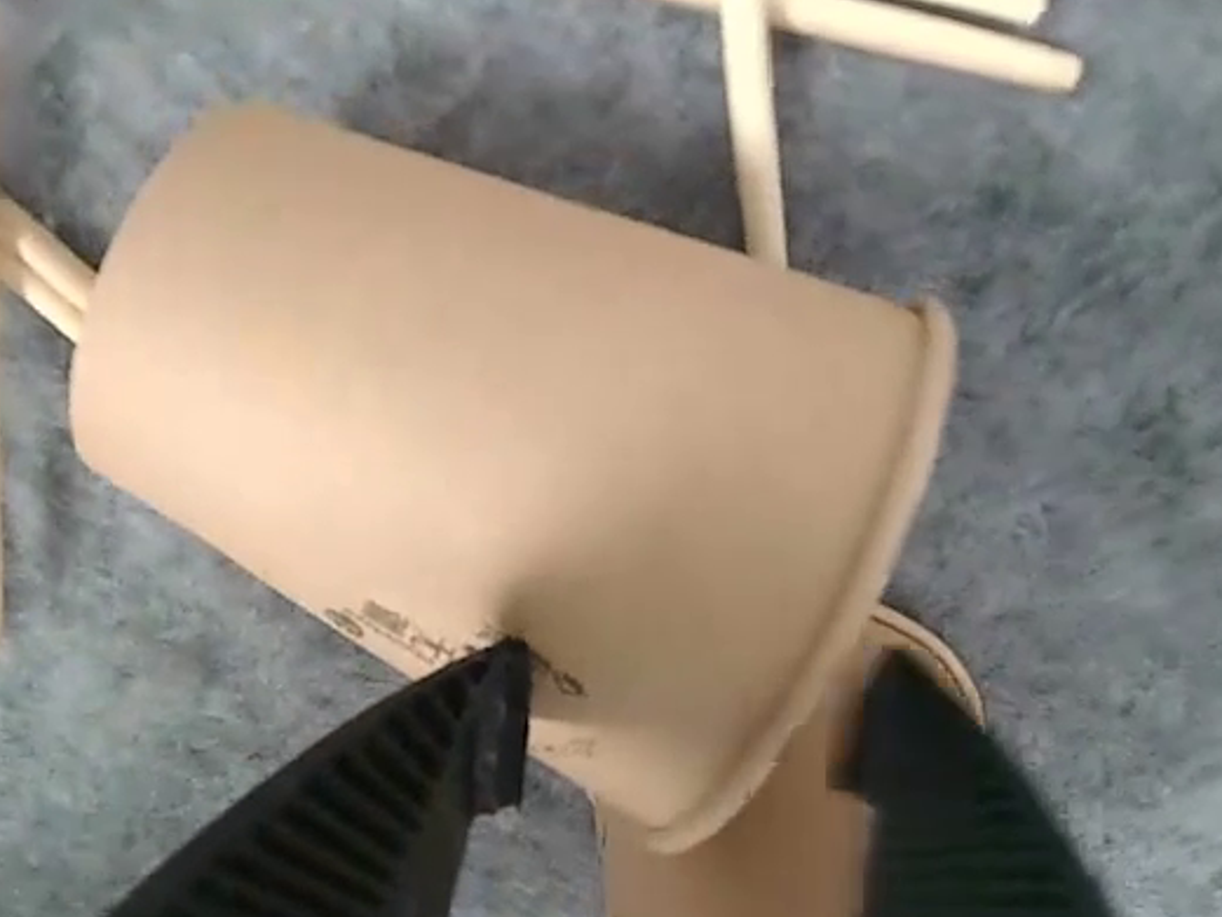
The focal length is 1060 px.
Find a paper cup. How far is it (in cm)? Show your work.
Location: (493, 430)
Endpoints: (74, 363), (877, 599)
Apparent span = √((877 - 74)² + (599 - 363)²) = 837 px
True span ≈ 9.7 cm
Depth = focal length · true span / apparent span = 1060 · 9.7 / 837 = 12.3 cm
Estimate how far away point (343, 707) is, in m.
0.199
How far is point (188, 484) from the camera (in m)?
0.131
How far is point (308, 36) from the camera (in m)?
0.142
